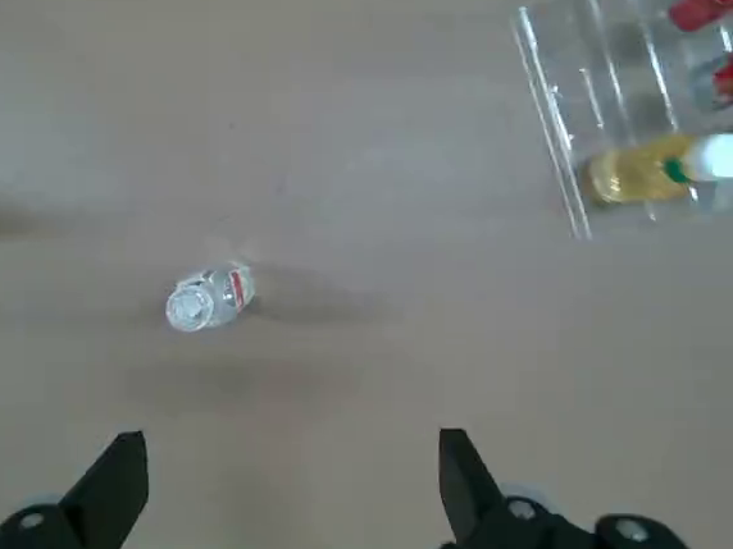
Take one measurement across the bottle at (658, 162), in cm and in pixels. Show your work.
True span ≈ 6.1 cm
Endpoints: (656, 141), (662, 199)
Span in the image = sqrt((662 - 656)^2 + (199 - 141)^2) = 58 px
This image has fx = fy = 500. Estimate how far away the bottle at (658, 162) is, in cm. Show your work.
Depth = focal length * true span / span in the image = 500 * 6.1 / 58 = 52.6 cm
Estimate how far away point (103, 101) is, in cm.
63.8
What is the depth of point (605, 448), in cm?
63.7
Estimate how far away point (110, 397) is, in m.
0.666
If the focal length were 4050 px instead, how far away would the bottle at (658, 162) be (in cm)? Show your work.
Depth = focal length * true span / span in the image = 4050 * 6.1 / 58 = 425.9 cm
